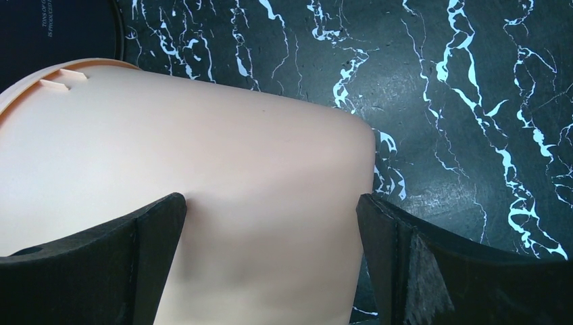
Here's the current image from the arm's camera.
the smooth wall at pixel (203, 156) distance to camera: 156 millimetres.
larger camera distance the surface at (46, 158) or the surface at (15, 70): The surface at (15, 70).
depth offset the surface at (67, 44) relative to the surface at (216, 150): 177 millimetres.
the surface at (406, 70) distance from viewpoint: 311 millimetres.
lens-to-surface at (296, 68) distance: 342 millimetres.
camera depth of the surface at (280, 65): 347 millimetres.
